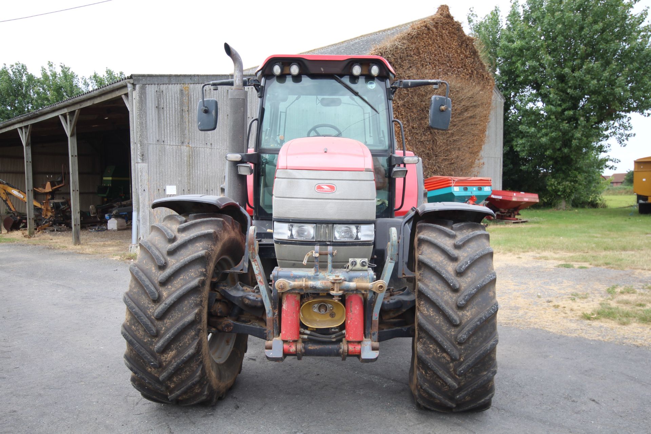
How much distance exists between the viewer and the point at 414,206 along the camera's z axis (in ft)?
15.8

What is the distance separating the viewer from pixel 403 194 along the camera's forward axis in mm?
4348

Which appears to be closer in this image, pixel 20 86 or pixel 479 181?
pixel 479 181

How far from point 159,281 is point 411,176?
2705 mm

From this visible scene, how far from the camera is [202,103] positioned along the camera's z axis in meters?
4.44

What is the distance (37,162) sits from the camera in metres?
21.6

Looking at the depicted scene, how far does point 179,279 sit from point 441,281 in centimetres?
156

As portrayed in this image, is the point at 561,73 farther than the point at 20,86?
No

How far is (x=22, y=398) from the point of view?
3672 mm

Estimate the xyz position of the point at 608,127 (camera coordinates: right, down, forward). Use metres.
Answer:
(11.18, -3.55, 20.45)

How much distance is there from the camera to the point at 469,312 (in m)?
2.98

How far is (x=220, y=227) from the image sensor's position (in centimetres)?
340

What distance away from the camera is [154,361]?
120 inches

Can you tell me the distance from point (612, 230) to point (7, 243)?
1685cm

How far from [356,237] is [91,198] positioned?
2261 cm

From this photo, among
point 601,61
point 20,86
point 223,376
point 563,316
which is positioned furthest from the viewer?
point 20,86

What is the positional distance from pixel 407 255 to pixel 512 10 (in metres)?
21.9

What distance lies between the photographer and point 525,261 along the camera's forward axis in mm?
9547

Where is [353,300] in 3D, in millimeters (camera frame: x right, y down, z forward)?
(167, 498, 3082)

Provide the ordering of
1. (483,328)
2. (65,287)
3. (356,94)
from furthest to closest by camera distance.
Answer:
(65,287), (356,94), (483,328)

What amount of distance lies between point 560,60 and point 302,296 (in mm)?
20315

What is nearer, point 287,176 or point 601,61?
point 287,176

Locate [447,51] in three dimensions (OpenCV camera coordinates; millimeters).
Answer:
(3409, -4619, 14414)
